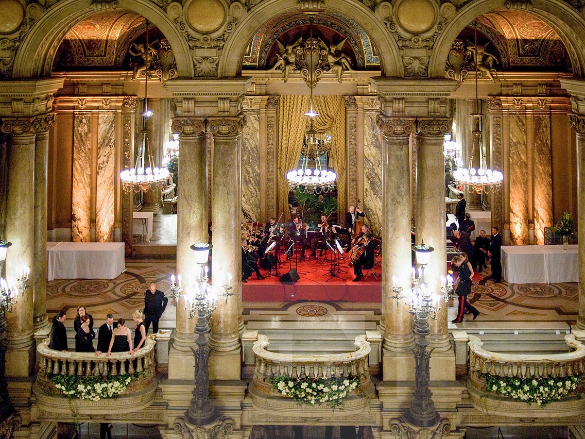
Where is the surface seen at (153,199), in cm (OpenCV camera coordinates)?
(-457, -65, 2523)

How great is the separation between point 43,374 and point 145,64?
8496 mm

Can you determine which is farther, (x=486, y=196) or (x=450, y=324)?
(x=486, y=196)

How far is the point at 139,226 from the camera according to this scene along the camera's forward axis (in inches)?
855

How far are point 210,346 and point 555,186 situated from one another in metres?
10.3

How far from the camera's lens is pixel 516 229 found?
1932 centimetres

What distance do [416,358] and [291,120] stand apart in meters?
10.6

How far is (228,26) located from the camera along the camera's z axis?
13.0m

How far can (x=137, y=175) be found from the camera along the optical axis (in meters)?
18.0

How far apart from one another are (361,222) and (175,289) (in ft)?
27.1

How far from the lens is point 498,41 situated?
62.1 feet

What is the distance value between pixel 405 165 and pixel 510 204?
23.4 ft

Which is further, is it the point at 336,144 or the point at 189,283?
the point at 336,144

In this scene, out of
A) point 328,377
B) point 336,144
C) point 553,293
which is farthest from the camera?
point 336,144

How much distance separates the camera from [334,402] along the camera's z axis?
1267cm

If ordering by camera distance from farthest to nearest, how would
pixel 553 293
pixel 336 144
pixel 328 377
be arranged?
pixel 336 144
pixel 553 293
pixel 328 377

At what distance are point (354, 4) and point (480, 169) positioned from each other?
20.4ft

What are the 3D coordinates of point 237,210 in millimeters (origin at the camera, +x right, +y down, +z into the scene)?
(-966, -148, 13417)

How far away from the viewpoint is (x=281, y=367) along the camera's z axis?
12.8 m

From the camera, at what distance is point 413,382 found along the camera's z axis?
13.2 metres

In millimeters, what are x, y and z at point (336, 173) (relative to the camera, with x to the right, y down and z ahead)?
(1230, -1273, 21442)

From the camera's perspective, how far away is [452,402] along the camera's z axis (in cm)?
1305

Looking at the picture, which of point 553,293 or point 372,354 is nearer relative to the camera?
point 372,354
